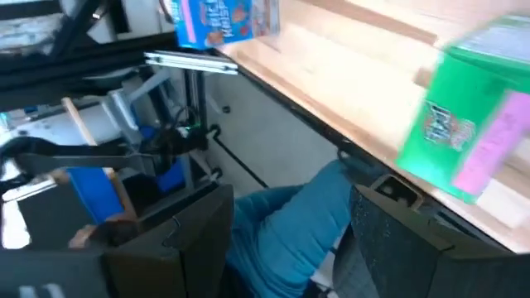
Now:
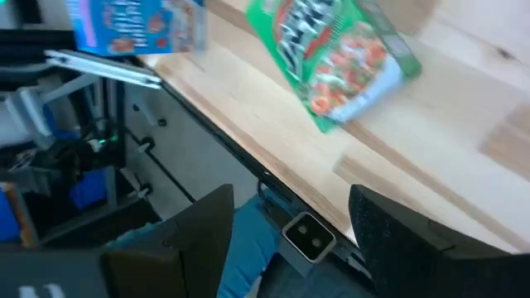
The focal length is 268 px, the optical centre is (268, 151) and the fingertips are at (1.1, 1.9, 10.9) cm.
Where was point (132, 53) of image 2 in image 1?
[223, 43]
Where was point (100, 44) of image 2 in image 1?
[198, 39]
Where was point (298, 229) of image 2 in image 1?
[383, 190]
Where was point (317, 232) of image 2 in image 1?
[402, 192]
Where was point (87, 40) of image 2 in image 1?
[189, 38]
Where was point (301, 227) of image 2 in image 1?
[387, 187]
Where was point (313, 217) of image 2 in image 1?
[397, 179]
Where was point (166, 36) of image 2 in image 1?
[247, 24]
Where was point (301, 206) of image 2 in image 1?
[383, 170]
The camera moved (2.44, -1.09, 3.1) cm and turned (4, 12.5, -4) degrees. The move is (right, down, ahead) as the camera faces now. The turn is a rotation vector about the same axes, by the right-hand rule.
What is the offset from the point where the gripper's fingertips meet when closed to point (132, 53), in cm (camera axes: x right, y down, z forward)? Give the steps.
Match in image 1: (223, 43)
Lens distortion: small
Without the rotation = (223, 43) rotated by (-4, -12.5, 4) degrees = (169, 54)
Disparity in x = 169 - 132 = 37 px
Pixels from centre = 169 - 268 = -99 px
Depth = (focal length · move right - pixels from centre · move ahead) / disparity = (268 · 2.44 - (-99) · 3.1) / 37 = (653.92 - (-306.9)) / 37 = 960.82 / 37 = 26.0 cm
Right of the camera ≈ -13.3 cm
Down from the camera ≈ -9.7 cm
From the fingertips = (right, down, depth) - fingertips = (-13.3, -9.7, 26.0) - (1.1, 1.9, 10.9) = (-14.4, -11.6, 15.1) cm
Between the fingers? no
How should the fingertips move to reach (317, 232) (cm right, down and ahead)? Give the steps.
Match in image 1: (402, 192)
Lens distortion: small
Without the rotation = (402, 192) rotated by (-4, -12.5, 4) degrees = (333, 214)
Disparity in y = 214 - 232 = -18 px
Pixels from centre = 214 - 151 = 63 px
Depth = (focal length · move down - pixels from centre · move ahead) / disparity = (268 · (-1.09) - 63 · 3.1) / (-18) = (-292.12 - 195.3) / (-18) = -487.42 / (-18) = 27.1 cm
Right of the camera = (x - centre x) · depth / focal length = (317 - 268) · 27.1 / 268 = 5.0 cm
Down from the camera = (y - centre y) · depth / focal length = (232 - 151) · 27.1 / 268 = 8.2 cm
From the fingertips = (right, down, depth) - fingertips = (5.0, 8.2, 27.1) - (1.1, 1.9, 10.9) = (3.9, 6.3, 16.2) cm
Between the fingers? no
